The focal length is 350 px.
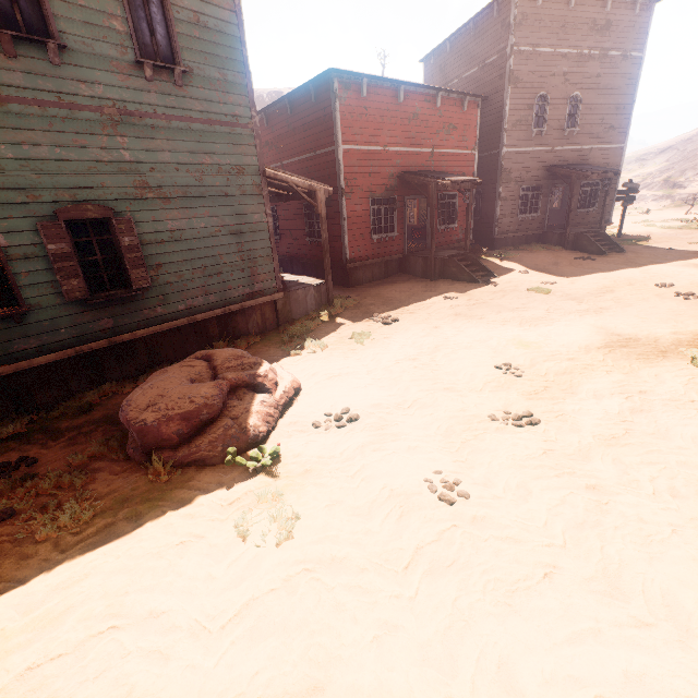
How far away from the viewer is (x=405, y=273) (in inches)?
603

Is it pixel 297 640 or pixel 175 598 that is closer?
pixel 297 640

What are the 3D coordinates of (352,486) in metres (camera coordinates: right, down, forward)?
(0.04, 1.55, 3.91)

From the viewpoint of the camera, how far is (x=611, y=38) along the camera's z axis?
662 inches

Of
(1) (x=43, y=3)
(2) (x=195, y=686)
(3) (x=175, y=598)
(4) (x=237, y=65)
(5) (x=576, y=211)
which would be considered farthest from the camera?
(5) (x=576, y=211)

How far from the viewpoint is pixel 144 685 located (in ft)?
6.98

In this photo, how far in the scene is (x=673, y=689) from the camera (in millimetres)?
1947

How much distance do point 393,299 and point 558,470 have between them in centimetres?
847

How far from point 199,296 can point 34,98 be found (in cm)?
409

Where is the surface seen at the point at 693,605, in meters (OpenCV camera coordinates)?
(2.38, 1.78, 2.41)

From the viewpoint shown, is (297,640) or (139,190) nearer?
(297,640)

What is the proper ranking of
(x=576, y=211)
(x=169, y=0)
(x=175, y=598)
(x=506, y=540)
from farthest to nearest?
(x=576, y=211) > (x=169, y=0) > (x=506, y=540) > (x=175, y=598)

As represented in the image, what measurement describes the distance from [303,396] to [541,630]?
4.74 m

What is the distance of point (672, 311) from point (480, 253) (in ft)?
30.2

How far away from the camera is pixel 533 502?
11.5ft

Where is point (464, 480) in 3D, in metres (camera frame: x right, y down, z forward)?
(1.30, 1.48, 3.94)

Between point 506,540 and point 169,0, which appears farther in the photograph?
point 169,0

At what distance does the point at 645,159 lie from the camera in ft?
201

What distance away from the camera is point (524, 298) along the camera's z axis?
35.8ft

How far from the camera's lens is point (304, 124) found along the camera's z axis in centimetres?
1319

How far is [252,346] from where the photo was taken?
9.02 m

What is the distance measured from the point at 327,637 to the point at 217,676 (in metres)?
0.70

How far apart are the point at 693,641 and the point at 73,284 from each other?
888cm
